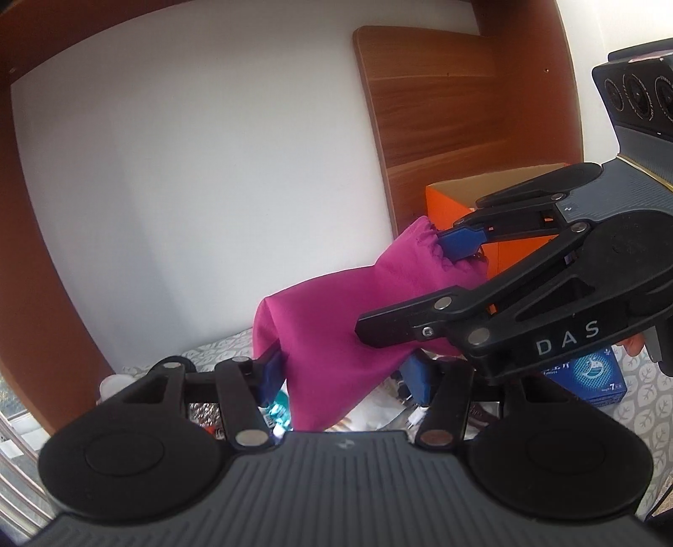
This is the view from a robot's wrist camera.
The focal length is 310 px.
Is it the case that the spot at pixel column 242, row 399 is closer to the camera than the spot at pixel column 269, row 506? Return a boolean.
False
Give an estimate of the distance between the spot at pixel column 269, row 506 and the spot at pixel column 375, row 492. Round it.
In the real scene, the spot at pixel column 269, row 506 and the spot at pixel column 375, row 492 are separated by 2 cm, point to point.
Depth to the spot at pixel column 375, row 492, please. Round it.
From where the picture was taken, the spot at pixel column 375, row 492 is about 5 cm away.
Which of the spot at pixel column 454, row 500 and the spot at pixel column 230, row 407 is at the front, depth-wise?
Comparing the spot at pixel column 454, row 500 and the spot at pixel column 230, row 407, the smaller distance from the camera belongs to the spot at pixel column 454, row 500.
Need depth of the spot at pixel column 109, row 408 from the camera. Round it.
Looking through the camera, the spot at pixel column 109, row 408 is about 6 cm away.
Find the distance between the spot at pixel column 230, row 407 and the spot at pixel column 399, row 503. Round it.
The Euclidean distance from the spot at pixel column 230, row 407 to the spot at pixel column 399, row 503 measures 5 cm.
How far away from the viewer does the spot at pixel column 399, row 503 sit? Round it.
The spot at pixel column 399, row 503 lies at roughly 5 cm from the camera.
